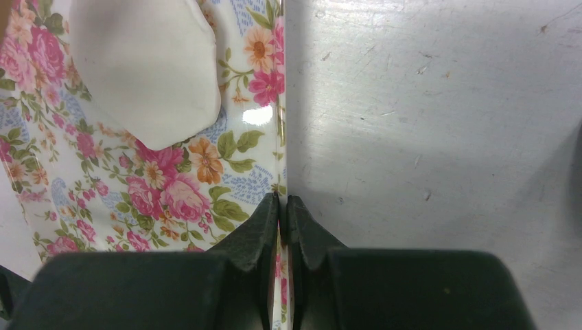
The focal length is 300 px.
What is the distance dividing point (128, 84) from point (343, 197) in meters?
0.12

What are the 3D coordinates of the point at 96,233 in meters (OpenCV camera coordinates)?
(-0.143, 0.051, 0.219)

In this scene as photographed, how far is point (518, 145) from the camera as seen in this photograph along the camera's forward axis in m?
0.11

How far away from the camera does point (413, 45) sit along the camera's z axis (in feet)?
0.35

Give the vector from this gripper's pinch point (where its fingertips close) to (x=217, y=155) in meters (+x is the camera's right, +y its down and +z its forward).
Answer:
(-0.034, -0.023, 0.005)

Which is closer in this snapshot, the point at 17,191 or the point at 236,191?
the point at 236,191

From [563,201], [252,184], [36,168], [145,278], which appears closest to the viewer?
[145,278]

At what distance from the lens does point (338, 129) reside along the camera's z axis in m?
0.13

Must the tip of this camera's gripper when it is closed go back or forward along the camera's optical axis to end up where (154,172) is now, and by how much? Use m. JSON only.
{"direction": "forward", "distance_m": 0.025}

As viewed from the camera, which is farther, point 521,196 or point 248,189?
point 248,189

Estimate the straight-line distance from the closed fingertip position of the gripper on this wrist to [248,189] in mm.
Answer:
20

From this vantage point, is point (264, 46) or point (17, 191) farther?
point (17, 191)

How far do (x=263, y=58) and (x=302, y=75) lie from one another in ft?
0.06

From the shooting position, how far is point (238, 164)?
15.2cm

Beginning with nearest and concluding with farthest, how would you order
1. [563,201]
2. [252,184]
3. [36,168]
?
1. [563,201]
2. [252,184]
3. [36,168]

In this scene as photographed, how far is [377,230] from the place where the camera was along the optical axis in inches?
5.52

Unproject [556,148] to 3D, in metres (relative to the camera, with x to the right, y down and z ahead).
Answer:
(0.094, -0.006, 0.103)

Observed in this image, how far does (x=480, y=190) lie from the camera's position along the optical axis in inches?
4.60

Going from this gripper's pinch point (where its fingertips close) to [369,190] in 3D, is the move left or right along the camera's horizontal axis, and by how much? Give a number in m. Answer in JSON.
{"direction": "right", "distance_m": 0.039}

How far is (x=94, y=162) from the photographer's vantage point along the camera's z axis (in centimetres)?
19.0

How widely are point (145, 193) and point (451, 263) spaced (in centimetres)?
18.5

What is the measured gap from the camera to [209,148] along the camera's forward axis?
0.505 ft

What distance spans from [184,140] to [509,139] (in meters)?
0.14

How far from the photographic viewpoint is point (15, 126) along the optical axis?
0.21m

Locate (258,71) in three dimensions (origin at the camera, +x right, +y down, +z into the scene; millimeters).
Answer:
(-13, -41, 131)

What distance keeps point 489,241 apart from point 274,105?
108mm

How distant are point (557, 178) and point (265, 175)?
0.12 metres
